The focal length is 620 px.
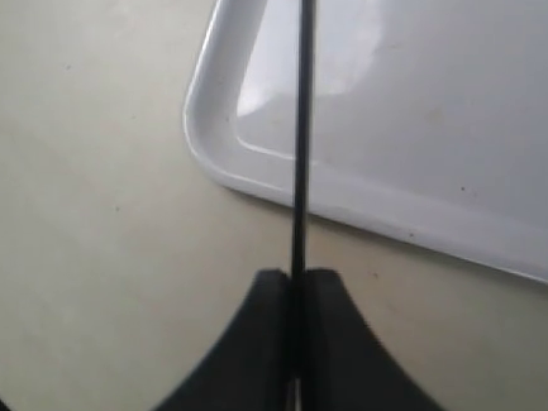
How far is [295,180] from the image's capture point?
0.782 feet

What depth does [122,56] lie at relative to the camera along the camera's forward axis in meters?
0.276

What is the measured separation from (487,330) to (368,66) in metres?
0.105

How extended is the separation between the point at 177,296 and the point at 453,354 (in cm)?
10.7

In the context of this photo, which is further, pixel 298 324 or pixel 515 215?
pixel 515 215

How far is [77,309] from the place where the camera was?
0.269 metres

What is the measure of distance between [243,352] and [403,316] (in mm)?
146

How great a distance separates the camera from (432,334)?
0.220m

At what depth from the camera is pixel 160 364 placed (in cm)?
25.3

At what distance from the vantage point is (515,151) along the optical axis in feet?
0.706

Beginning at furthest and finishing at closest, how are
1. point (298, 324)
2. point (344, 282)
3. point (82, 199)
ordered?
point (82, 199)
point (344, 282)
point (298, 324)

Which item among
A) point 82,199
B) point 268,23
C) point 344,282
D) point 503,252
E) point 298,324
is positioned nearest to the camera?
point 298,324

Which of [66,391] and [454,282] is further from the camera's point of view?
[66,391]

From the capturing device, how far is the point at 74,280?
271 mm

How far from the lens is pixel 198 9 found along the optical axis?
0.266m

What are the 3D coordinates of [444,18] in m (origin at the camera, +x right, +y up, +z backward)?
(0.065, 0.071, -0.229)

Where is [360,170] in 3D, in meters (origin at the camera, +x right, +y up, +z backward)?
(0.032, 0.013, -0.233)

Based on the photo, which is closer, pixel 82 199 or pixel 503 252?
pixel 503 252

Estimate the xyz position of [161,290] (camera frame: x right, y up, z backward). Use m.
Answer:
(-0.045, -0.034, -0.257)

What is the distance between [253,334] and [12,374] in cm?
21.8

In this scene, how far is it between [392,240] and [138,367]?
0.369 ft

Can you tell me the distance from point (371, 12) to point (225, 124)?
0.242 ft

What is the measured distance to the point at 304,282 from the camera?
11.1 cm
